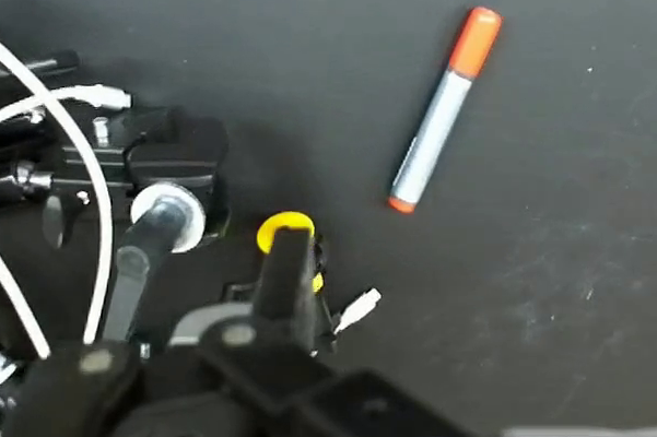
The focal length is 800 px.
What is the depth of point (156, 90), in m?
0.462
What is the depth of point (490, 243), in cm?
52.5
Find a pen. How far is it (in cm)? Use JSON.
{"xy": [443, 116], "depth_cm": 46.9}
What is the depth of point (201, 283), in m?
0.517
